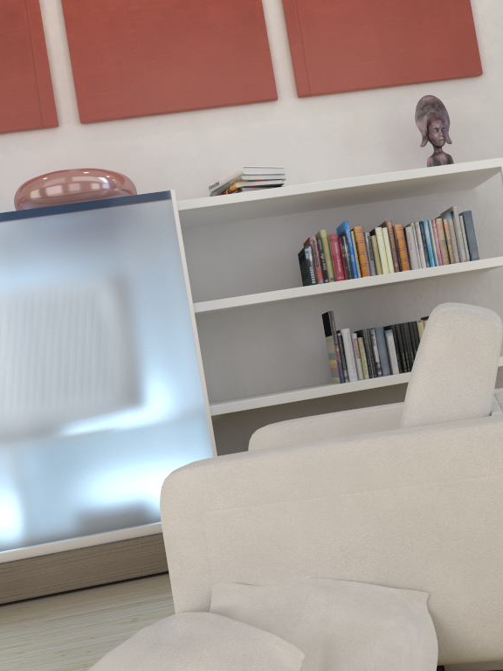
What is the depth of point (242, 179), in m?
3.726
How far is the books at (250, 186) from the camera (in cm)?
372.5
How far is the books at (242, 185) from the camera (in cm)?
374.4
